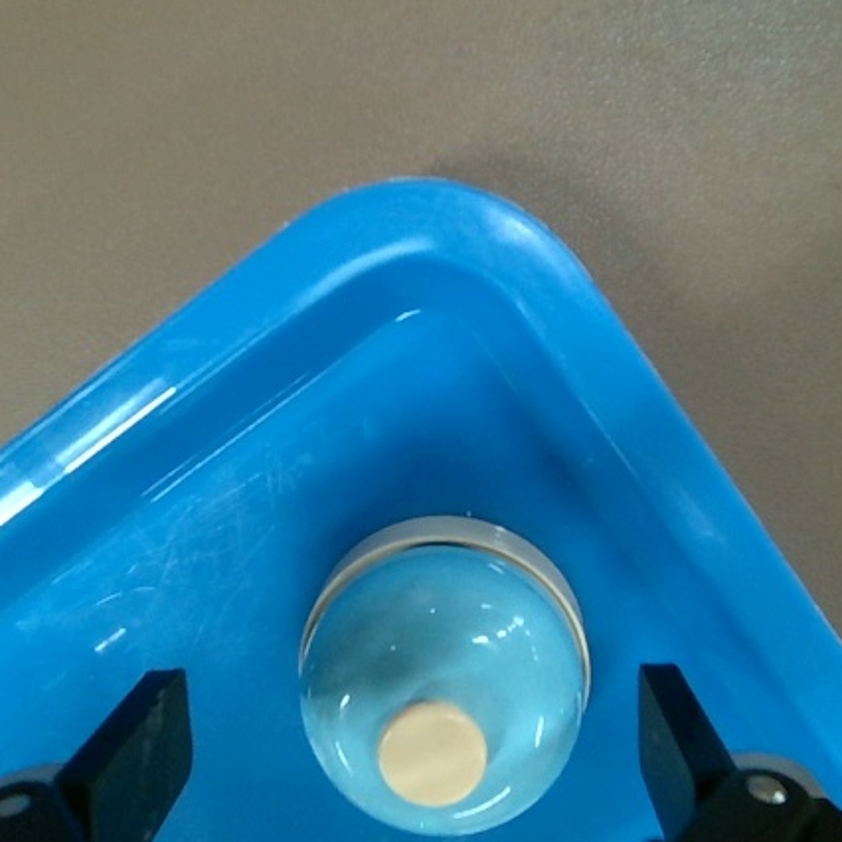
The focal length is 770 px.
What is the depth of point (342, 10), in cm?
15.8
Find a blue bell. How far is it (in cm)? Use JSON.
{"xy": [443, 676], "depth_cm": 14.1}
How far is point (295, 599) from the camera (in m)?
0.18
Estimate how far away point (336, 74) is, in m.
0.16
